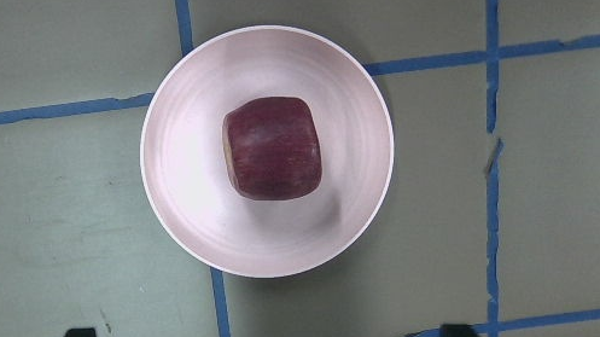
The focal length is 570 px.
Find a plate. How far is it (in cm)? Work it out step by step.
Pixel: (181, 207)
Opposite edges: (140, 152), (394, 152)
Size in the image = 394 - 140 = 254 px
Actual size ≈ 19.3 cm
Depth = focal length · actual size / size in the image = 570 · 19.3 / 254 = 43.3 cm
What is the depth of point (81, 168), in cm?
45.7
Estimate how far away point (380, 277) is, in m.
0.485
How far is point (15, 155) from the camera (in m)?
0.453
